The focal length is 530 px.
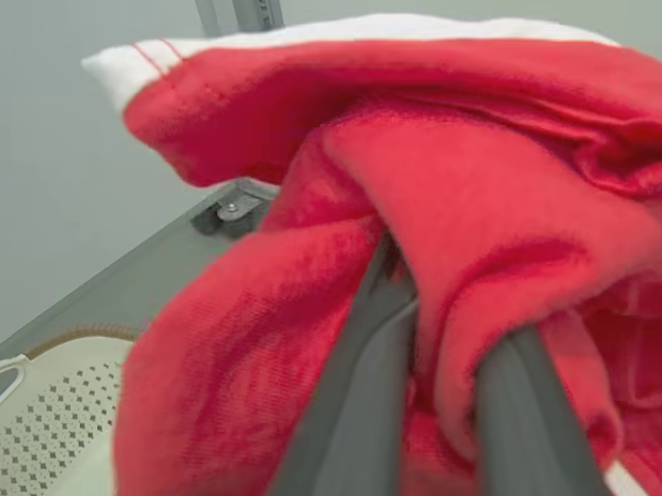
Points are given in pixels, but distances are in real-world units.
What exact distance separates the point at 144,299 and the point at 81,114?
0.27m

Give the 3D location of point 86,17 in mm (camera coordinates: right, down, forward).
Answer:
(-282, -267, 623)

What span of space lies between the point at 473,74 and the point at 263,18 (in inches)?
32.20

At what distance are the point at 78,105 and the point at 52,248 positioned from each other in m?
0.18

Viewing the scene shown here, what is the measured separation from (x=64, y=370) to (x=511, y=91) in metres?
0.62

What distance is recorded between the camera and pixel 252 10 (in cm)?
81.8

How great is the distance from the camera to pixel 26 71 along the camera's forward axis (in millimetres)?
597

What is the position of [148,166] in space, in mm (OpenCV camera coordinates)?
(-252, -117, 771)

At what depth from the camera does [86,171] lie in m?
0.70

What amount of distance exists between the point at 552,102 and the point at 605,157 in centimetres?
1.5

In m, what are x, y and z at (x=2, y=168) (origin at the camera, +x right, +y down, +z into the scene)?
(-0.356, -0.090, 0.622)

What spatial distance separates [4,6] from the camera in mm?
558

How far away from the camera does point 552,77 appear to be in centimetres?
9.0

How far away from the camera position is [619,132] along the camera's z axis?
8.9 cm

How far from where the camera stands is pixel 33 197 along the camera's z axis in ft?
2.17

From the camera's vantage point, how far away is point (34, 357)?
23.12 inches

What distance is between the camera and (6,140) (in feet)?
2.01

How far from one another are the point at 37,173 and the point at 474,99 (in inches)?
26.32
